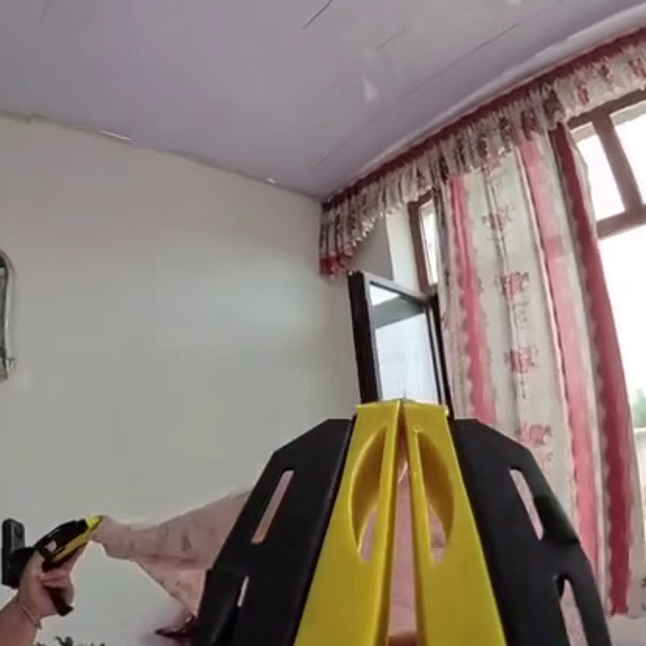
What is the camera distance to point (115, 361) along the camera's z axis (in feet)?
5.601

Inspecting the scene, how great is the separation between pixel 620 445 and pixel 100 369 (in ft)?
6.515

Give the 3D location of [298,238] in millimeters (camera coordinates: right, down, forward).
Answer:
(-148, -485, 2533)

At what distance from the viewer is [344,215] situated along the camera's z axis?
2529mm

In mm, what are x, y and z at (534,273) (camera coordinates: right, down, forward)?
(836, -227, 1631)

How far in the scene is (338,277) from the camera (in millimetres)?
2564

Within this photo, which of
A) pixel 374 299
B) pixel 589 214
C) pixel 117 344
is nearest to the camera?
pixel 589 214

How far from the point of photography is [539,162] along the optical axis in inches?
65.46

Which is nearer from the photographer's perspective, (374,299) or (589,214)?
(589,214)

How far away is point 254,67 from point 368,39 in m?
0.483

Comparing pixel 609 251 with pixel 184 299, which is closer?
pixel 609 251

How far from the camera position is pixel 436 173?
2.057 meters

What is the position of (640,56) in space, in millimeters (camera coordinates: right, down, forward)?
(1191, -1150, 1313)

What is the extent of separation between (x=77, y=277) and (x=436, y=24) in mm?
1759

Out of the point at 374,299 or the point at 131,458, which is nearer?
the point at 131,458

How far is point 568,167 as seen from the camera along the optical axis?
1548 mm

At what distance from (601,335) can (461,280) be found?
27.03 inches

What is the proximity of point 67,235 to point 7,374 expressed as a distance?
0.642 meters

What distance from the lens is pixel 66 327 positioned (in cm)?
163.6

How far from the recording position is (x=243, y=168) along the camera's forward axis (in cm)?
241.3

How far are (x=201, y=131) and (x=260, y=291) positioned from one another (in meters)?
0.872

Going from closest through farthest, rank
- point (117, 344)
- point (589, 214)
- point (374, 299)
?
point (589, 214)
point (117, 344)
point (374, 299)

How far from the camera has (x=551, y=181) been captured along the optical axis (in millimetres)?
1611
